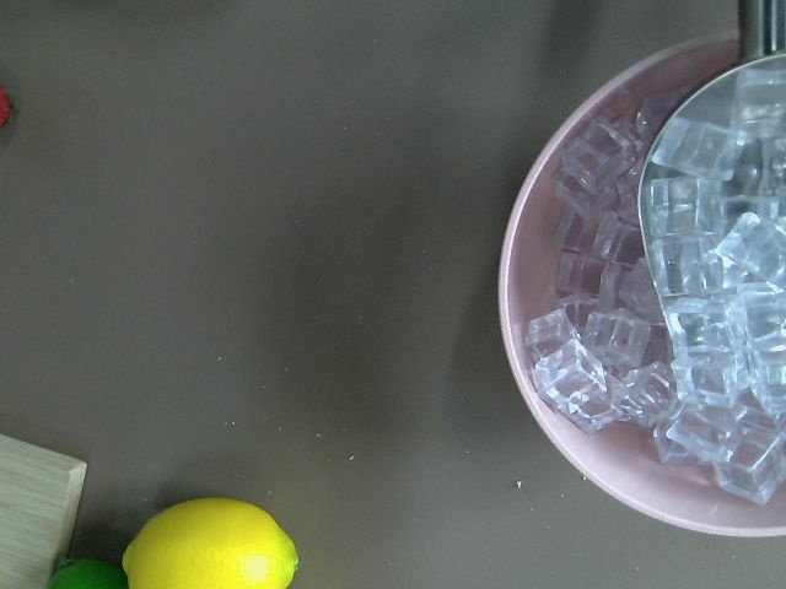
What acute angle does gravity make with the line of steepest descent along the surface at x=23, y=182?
Approximately 90°.
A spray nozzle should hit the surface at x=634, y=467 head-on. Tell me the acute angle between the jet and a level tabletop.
Approximately 16°.
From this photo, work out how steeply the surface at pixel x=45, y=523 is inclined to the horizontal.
Approximately 1°.
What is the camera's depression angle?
Approximately 85°.
